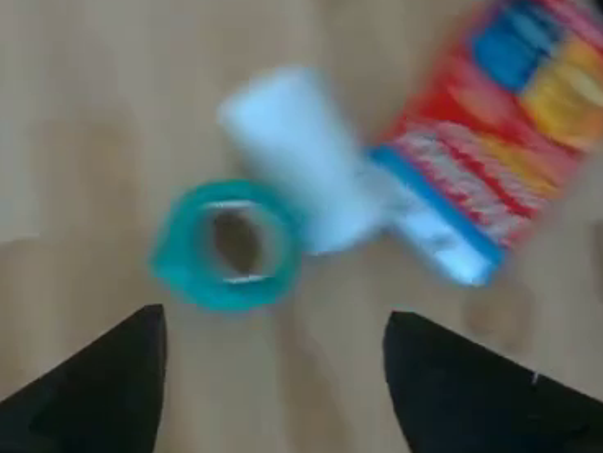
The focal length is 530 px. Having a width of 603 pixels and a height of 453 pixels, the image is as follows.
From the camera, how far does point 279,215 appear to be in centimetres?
19.9

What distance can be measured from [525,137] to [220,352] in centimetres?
15.4

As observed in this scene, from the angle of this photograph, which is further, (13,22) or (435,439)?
(13,22)

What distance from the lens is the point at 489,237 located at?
228 mm

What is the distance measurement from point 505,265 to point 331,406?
0.326 ft

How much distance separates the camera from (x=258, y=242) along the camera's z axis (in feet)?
0.711

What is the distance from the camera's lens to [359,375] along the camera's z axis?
0.231 meters

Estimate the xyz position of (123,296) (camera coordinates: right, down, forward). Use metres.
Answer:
(-0.073, 0.028, 0.209)

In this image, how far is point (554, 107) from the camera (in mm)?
238

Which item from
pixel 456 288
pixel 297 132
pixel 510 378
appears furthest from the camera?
pixel 456 288

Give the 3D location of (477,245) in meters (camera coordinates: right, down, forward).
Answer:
(0.070, 0.008, 0.227)

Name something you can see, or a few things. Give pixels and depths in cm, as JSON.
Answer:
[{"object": "box", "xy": [512, 123], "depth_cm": 23.3}, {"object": "tape roll", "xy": [226, 245], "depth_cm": 21.5}, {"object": "gauze roll", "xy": [297, 158], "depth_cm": 19.6}]

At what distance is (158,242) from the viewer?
0.213 m

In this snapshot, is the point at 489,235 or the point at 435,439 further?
the point at 489,235

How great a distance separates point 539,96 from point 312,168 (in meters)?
0.110

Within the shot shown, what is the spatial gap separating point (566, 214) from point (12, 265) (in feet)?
0.795

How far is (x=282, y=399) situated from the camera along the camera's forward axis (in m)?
0.223

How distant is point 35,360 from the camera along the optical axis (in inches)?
7.83
